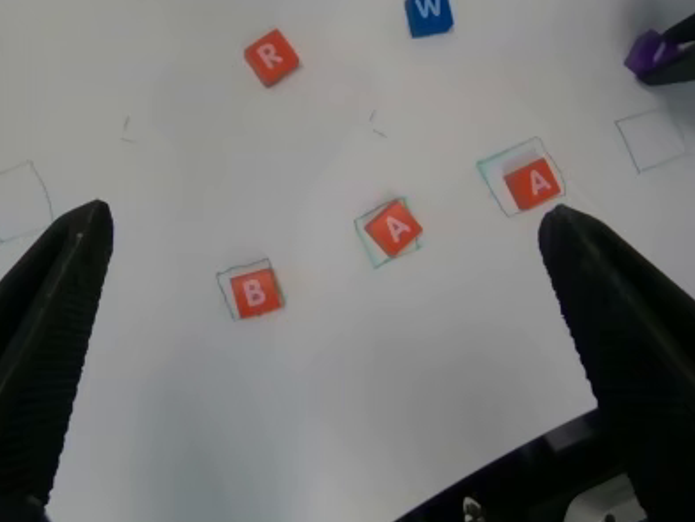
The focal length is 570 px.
Who's closer to the camera, the point at (131, 209) or the point at (563, 103)? Format: JSON
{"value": "point at (131, 209)"}

Tell me the distance from the viewpoint to the point at (451, 308). I need it in inches. Format: JSON
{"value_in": 17.5}

Along the viewing direction, how far away is the point at (214, 414) (inches)? Format: JSON
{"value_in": 15.9}

More than 40 inches between the camera and the point at (278, 122)? Format: JSON
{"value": false}

Not the pixel distance, the real one: how far is the point at (451, 308) from the point at (214, 414) (inches)? Format: JSON
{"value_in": 7.6}

